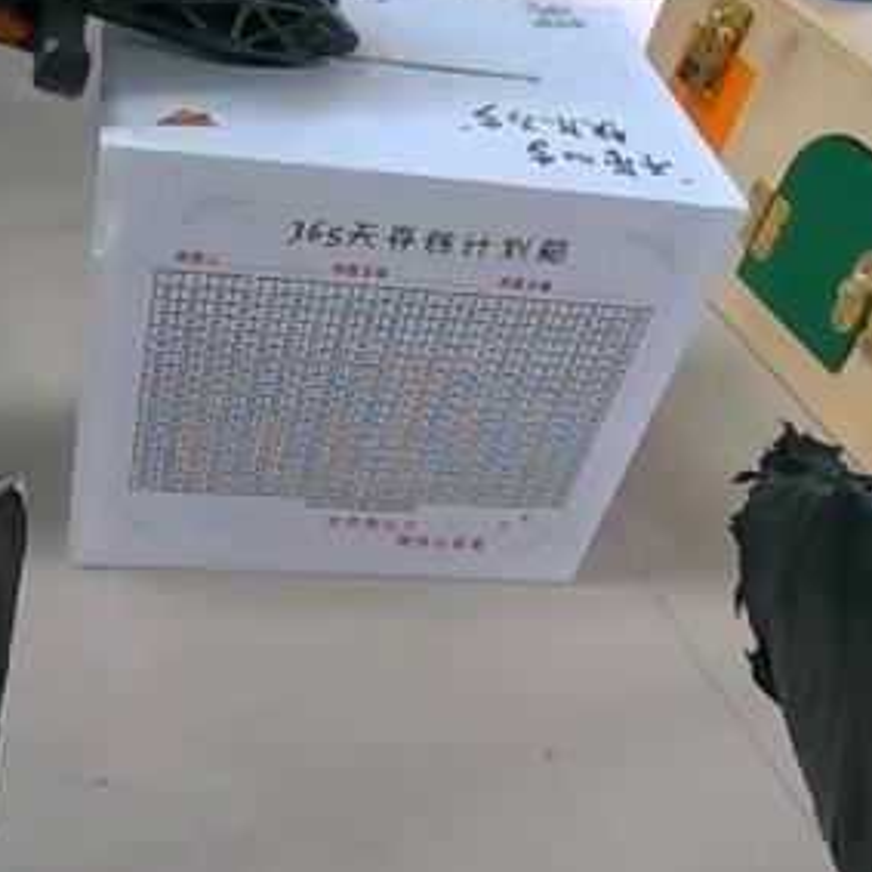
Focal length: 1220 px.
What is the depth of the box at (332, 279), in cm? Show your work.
Real span ≈ 15.9 cm
Endpoints: (97, 262), (702, 306)
Span in pixels = √((702 − 97)² + (306 − 262)²) = 607 px
Distance from the camera = focal length × real span / span in pixels = 1220 × 15.9 / 607 = 32.0 cm
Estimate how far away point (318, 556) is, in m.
0.36
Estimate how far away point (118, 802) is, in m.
0.31
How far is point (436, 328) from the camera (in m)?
0.32
